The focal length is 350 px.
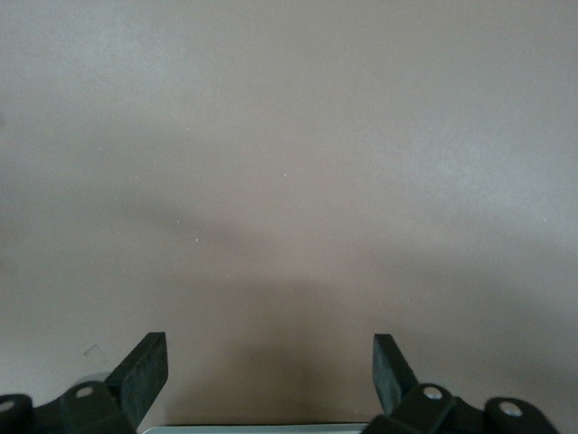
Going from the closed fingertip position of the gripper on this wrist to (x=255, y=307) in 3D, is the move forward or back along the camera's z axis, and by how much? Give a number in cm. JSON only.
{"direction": "forward", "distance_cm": 20.0}

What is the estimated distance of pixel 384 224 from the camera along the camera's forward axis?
13.58 inches

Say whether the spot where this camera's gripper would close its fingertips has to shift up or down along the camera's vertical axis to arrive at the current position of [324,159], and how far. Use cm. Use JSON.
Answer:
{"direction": "up", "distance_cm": 12.1}

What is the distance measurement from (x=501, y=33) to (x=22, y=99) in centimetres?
44.9

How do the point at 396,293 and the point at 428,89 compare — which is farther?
the point at 396,293

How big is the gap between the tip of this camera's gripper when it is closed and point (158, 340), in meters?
0.051

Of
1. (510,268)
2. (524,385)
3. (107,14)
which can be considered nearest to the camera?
(107,14)

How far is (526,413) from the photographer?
0.096 m

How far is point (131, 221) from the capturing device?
0.351 m

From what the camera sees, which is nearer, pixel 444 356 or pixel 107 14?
pixel 107 14

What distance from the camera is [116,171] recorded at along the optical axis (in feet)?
1.121

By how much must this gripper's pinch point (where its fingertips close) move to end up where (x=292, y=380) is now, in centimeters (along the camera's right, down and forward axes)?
(1.1, 11.1, 21.5)

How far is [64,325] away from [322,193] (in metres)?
0.309

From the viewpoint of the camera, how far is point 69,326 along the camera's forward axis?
373 mm

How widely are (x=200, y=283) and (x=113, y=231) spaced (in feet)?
0.333

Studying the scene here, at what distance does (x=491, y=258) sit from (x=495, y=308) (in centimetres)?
5.5

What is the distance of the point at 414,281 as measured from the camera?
35.5 cm

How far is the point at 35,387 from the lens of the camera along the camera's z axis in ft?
1.270

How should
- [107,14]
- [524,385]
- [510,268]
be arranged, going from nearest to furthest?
[107,14] → [510,268] → [524,385]

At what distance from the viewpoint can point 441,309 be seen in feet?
1.180

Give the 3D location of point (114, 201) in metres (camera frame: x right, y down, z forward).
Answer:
(-0.177, -0.020, 0.347)

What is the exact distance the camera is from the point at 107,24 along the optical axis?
318 millimetres

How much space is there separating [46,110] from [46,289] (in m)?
0.183

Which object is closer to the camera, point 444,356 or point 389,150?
point 389,150

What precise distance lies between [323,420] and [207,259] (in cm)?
22.3

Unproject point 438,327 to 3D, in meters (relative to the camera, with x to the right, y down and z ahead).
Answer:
(0.153, 0.112, 0.364)

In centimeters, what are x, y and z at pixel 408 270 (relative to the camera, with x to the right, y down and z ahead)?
(11.8, 5.0, 35.3)
